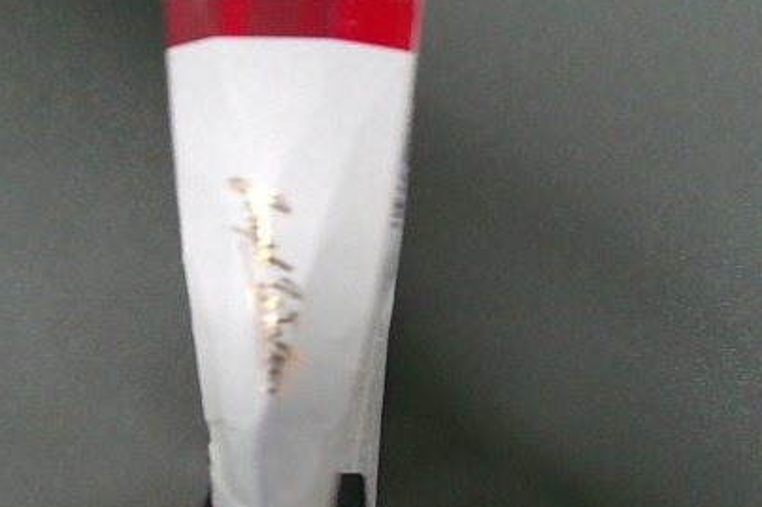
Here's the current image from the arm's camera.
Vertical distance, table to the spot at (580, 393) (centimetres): 0.0
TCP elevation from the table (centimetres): 5.2
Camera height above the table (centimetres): 21.4
